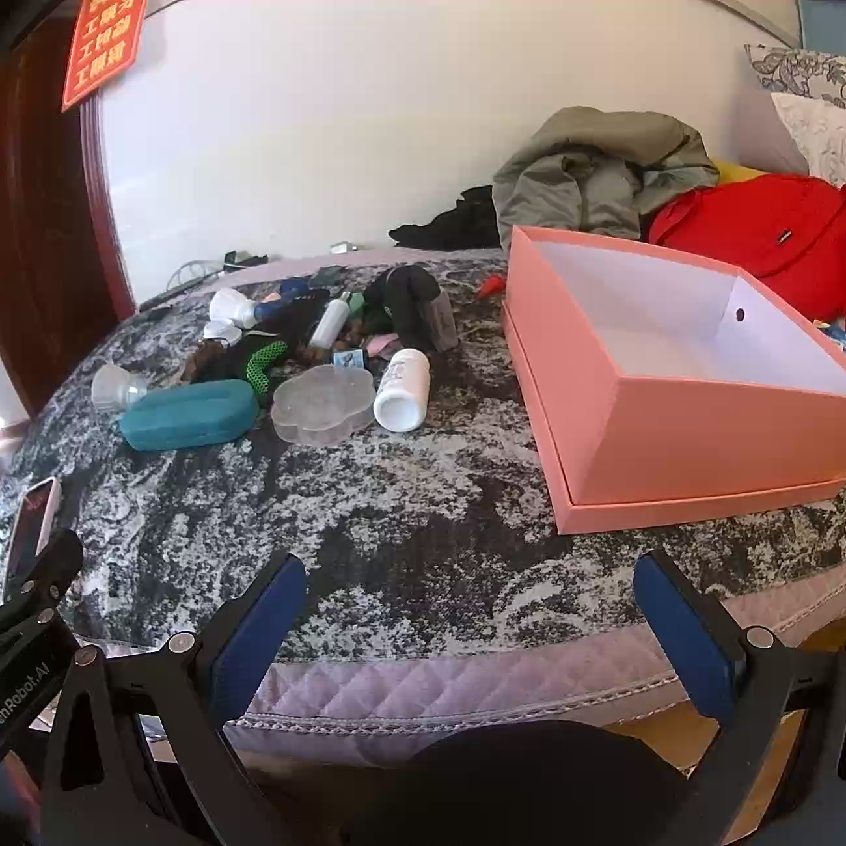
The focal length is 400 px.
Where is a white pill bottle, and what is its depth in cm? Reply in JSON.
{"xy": [403, 390], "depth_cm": 32.2}
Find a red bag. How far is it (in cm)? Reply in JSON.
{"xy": [777, 224], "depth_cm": 45.5}
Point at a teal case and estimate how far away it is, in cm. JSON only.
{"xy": [188, 413], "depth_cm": 26.7}
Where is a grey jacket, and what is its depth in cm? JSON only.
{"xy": [599, 173], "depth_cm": 55.3}
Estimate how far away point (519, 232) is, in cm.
38.2
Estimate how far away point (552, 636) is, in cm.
19.0
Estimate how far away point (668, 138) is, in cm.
51.0
